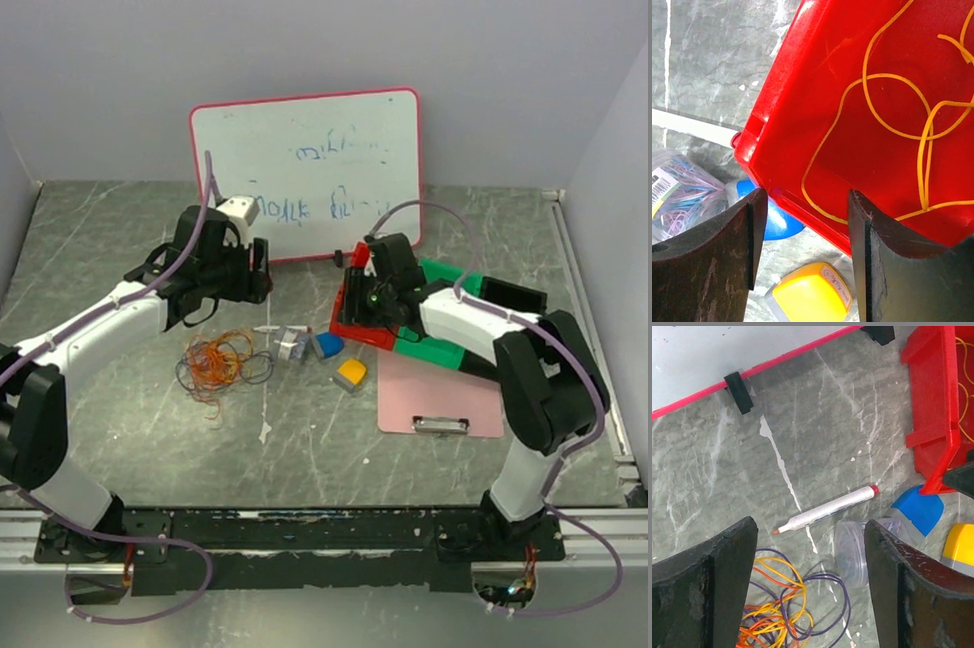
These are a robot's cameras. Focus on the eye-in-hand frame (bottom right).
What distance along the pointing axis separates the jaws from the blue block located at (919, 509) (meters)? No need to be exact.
About 0.08 m, forward only.
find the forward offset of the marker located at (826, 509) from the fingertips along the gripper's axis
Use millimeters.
I'd say 81 mm.
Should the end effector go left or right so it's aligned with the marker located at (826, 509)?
Going by the photo, right.
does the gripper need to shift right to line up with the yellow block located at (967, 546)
yes
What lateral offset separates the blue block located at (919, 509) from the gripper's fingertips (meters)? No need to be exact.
0.10 m to the right, roughly.
